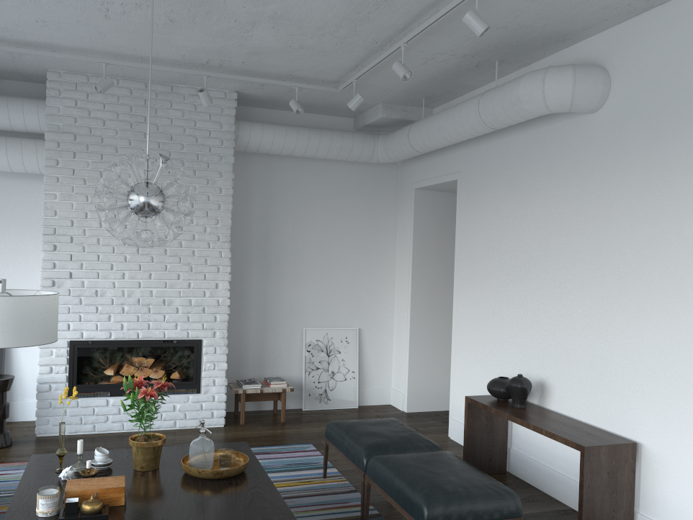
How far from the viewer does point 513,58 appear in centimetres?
489

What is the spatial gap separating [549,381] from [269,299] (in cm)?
321

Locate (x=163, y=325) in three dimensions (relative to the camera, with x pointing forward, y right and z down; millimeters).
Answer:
(5911, -1700, 605)

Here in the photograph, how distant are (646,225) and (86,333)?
4.60m

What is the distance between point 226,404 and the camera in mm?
6696

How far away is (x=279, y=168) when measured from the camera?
22.5 ft

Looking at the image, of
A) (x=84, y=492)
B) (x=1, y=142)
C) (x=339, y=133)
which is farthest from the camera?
(x=339, y=133)

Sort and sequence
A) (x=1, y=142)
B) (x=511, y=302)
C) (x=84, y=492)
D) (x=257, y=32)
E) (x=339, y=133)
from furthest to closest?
(x=339, y=133)
(x=1, y=142)
(x=511, y=302)
(x=257, y=32)
(x=84, y=492)

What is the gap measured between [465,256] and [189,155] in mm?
2733

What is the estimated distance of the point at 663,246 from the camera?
373cm

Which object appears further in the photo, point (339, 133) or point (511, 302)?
point (339, 133)

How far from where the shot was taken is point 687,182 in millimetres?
3587

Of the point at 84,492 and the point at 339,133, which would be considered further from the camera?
the point at 339,133

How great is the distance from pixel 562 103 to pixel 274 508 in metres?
3.07

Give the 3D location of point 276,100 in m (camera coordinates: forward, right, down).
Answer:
(6.44, -0.70, -1.61)

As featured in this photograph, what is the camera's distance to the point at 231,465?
3.64 meters

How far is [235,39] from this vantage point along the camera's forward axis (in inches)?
184

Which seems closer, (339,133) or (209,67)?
(209,67)

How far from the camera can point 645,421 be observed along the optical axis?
381 cm

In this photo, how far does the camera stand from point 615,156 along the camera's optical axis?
412 cm

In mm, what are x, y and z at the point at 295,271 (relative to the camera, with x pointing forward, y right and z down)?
(6938, -552, 129)

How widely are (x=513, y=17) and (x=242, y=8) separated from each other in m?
1.72

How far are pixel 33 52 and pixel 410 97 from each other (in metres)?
3.27
